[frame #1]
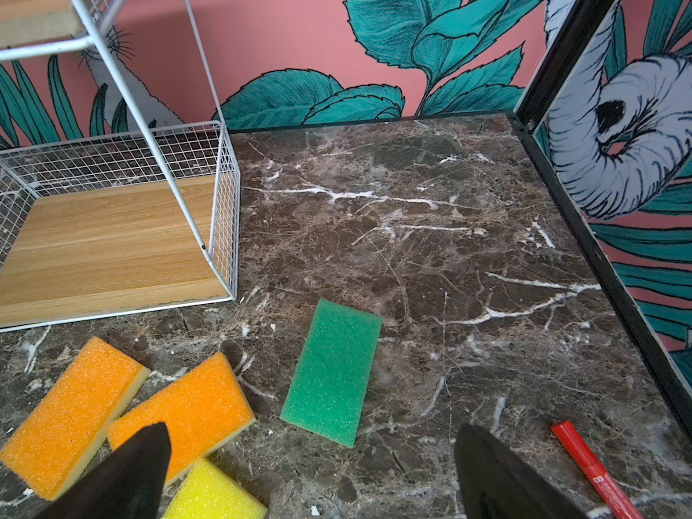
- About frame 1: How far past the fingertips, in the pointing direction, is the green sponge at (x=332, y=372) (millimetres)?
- Depth-wise, along the approach, the green sponge at (x=332, y=372) lies in front of the fingers by 149 millimeters.
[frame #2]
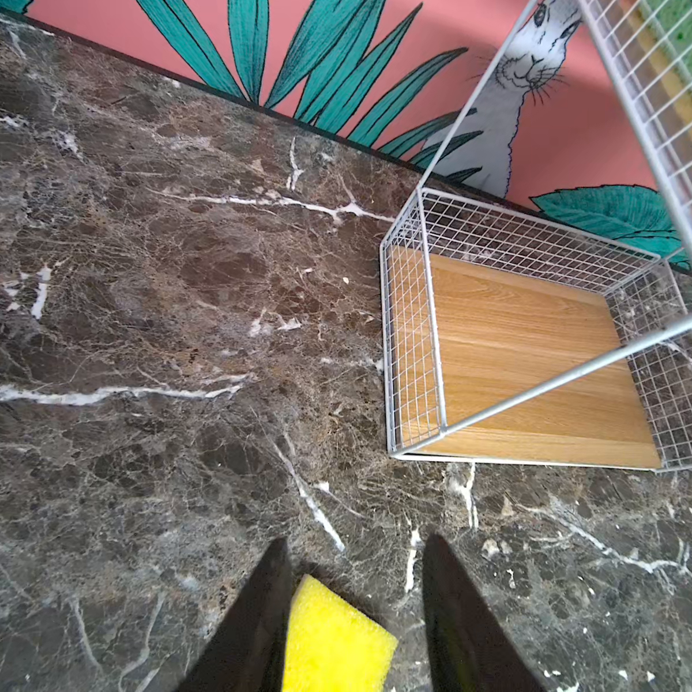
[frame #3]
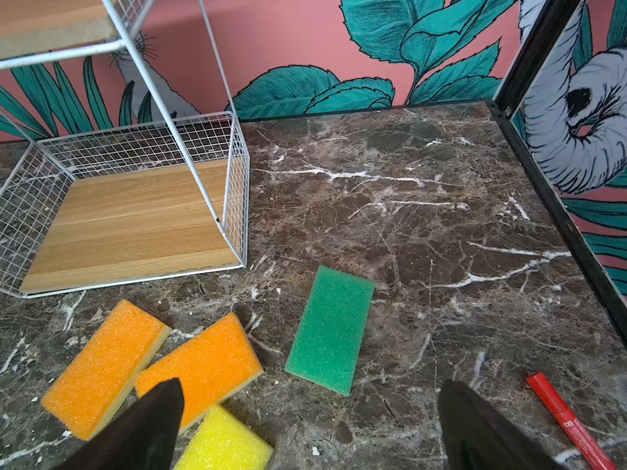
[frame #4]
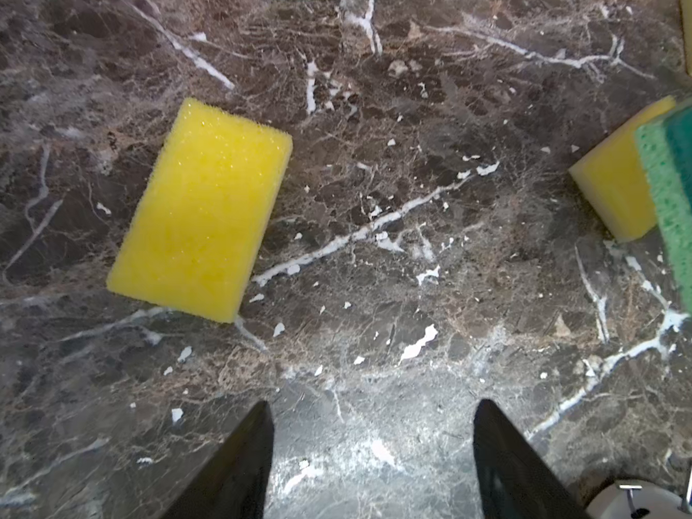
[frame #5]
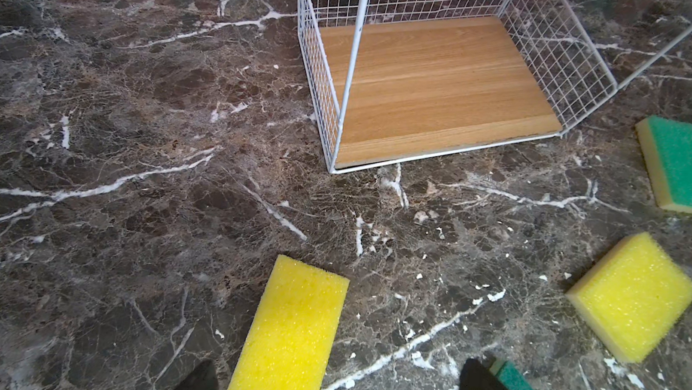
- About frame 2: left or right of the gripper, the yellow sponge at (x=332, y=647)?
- Relative to the end effector, the yellow sponge at (x=332, y=647) falls on the left.
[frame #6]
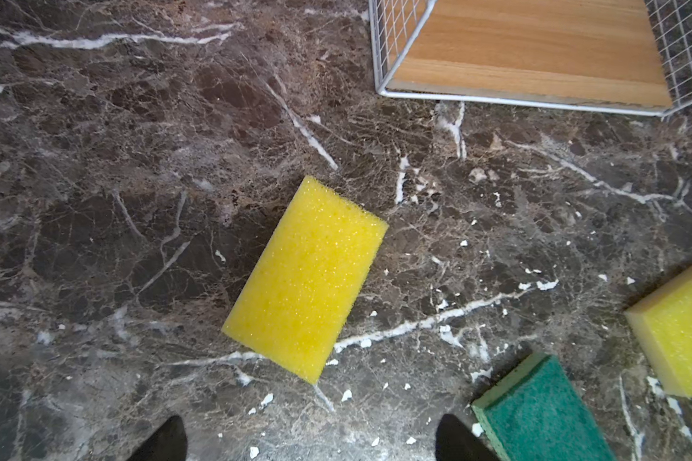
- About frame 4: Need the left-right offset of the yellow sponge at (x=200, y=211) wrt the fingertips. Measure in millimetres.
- With respect to the gripper tips, the lateral displacement of the yellow sponge at (x=200, y=211) is 98 millimeters left.
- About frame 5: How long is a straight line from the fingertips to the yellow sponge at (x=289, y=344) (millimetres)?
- The gap between the jaw tips and the yellow sponge at (x=289, y=344) is about 156 millimeters.
